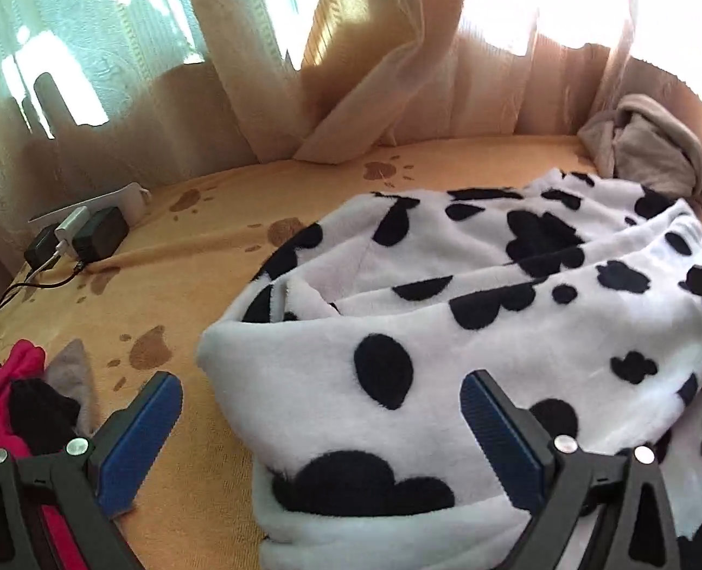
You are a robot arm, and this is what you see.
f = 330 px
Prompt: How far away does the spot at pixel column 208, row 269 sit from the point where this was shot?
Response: about 27.4cm

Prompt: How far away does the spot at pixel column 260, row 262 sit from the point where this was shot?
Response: about 27.3cm

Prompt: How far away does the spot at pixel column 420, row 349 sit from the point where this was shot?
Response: about 14.5cm

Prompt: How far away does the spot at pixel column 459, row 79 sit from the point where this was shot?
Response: about 32.4cm

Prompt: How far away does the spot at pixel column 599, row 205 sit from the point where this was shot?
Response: about 25.2cm

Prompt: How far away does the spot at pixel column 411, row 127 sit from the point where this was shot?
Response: about 37.3cm

